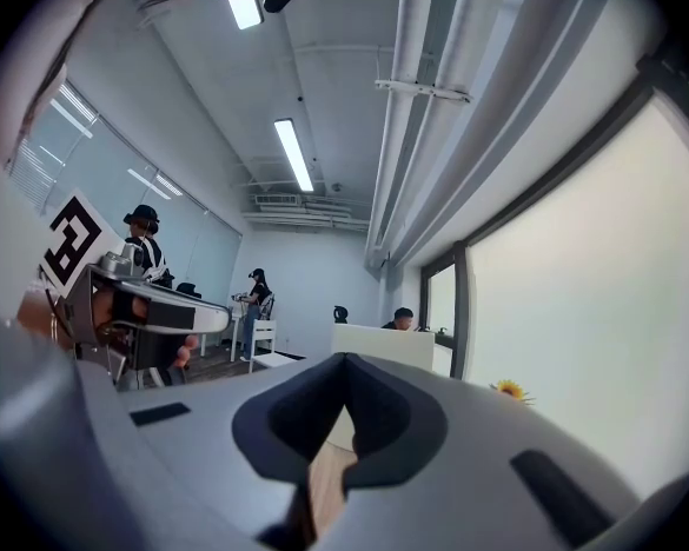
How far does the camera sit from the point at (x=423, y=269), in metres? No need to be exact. About 2.3 metres.
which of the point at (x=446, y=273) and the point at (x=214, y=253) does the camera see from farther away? The point at (x=214, y=253).
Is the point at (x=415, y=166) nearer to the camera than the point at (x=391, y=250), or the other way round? The point at (x=415, y=166).
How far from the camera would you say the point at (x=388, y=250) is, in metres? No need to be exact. About 2.4 metres.
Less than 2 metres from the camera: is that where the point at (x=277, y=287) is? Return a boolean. False
